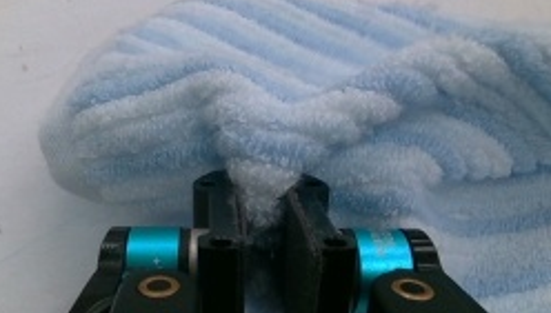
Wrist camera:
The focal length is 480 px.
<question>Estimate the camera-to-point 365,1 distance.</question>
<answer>24.3 centimeters</answer>
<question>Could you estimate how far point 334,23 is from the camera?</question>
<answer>17.1 centimeters</answer>
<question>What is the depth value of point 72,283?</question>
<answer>13.4 centimeters</answer>
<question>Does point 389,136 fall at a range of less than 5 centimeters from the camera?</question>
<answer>no</answer>
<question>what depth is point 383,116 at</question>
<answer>12.2 centimeters</answer>
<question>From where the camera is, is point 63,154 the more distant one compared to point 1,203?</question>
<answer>no</answer>
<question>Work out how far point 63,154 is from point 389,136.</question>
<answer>8.5 centimeters</answer>
